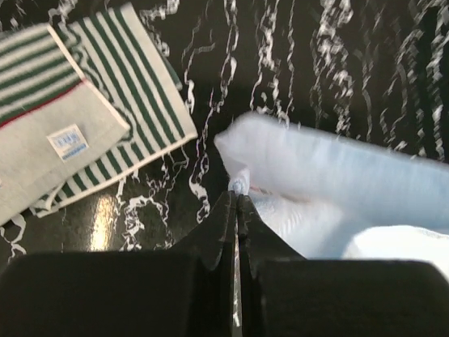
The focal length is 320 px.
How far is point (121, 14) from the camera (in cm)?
42.1
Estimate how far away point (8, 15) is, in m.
0.402
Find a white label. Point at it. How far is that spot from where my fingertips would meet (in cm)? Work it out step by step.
Where the fingertips would meet: at (238, 200), depth ≈ 14.9 cm
White label: at (67, 142), depth ≈ 37.3 cm
Forward = object depth − fingertip depth = 37.3 − 14.9 = 22.4 cm
Right of the fingertips ≈ -20.6 cm
Down from the fingertips ≈ -4.0 cm
Distance = √(forward² + right² + down²) = √(22.4² + (-20.6)² + (-4.0)²) = 30.7 cm
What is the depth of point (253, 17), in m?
0.486
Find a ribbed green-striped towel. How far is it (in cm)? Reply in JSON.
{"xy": [49, 123], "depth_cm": 37.3}
